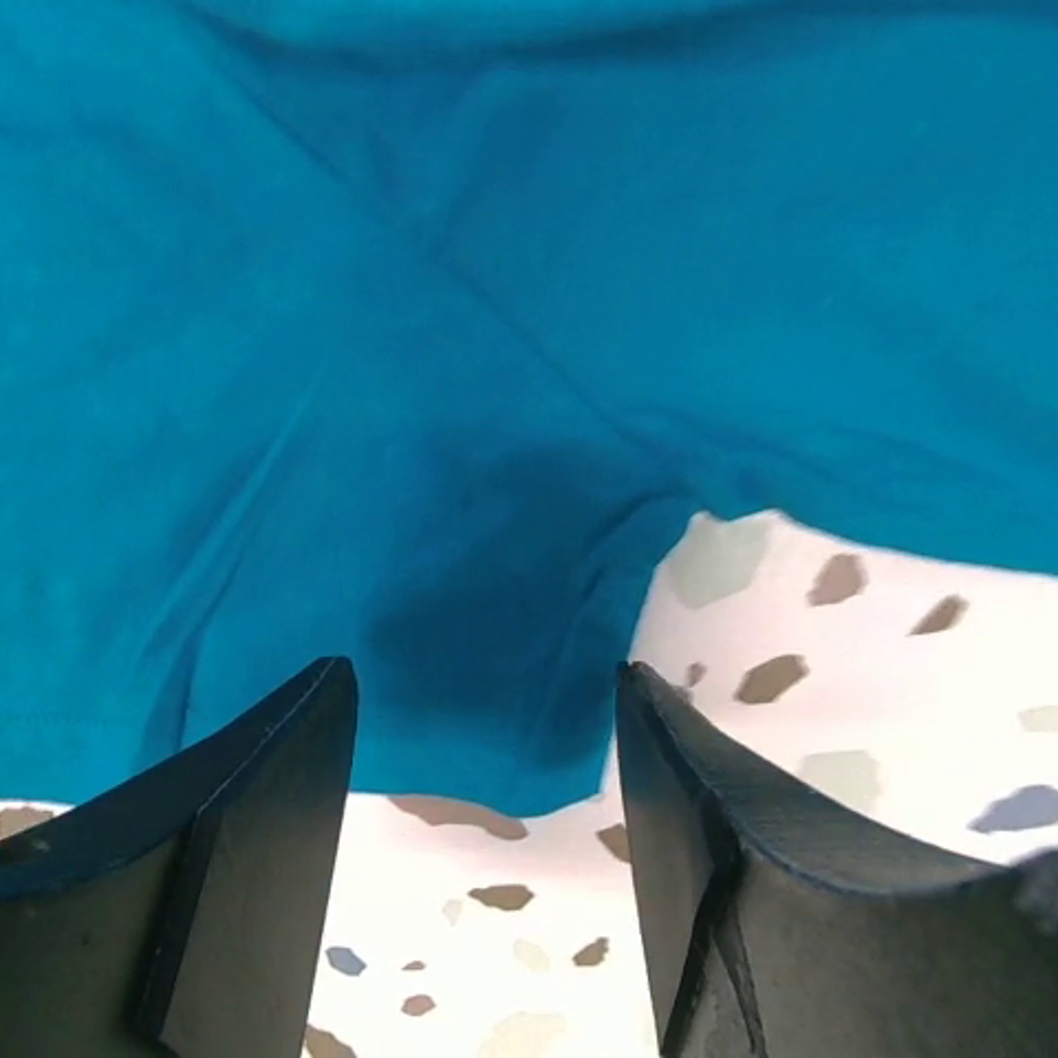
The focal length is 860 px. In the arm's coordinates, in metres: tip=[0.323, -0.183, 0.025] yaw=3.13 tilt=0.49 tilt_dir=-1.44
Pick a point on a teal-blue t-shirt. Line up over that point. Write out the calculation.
Teal-blue t-shirt: pixel (258, 340)
Spot straight below the gripper: (490, 642)
Error right in the picture ≈ -0.039 m
Error up in the picture ≈ 0.056 m
Picture right, in the arm's axes = (cos(yaw), sin(yaw)) = (cos(3.13), sin(3.13)) = (-1.000, 0.012)
Picture up, in the arm's axes = (-sin(yaw), cos(yaw)) = (-0.012, -1.000)
Move = error right × picture right + error up × picture up = -0.039 × (-1.000, 0.012) + 0.056 × (-0.012, -1.000) = (0.038, -0.056) m
Goal = tip + move = (0.323, -0.183) + (0.038, -0.056) = (0.361, -0.239) m
Distance to move = √(0.038² + (-0.056)²) = 0.068 m
Lined up before the move (within 0.02 m)? 0.068 ≥ 0.02, so no
